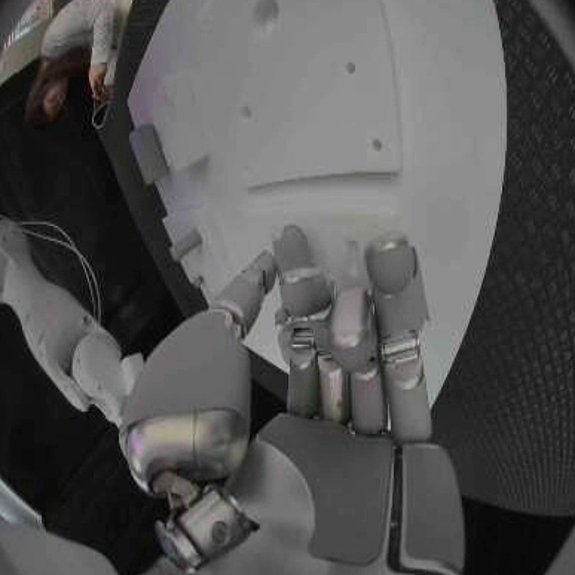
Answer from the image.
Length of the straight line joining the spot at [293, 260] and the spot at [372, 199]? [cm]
5.4
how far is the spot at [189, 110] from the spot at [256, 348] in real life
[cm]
28.7
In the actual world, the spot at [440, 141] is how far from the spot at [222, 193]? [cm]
16.9
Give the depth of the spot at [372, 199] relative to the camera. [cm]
10.0
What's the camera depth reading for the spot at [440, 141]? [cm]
6.4
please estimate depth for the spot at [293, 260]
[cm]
12.3
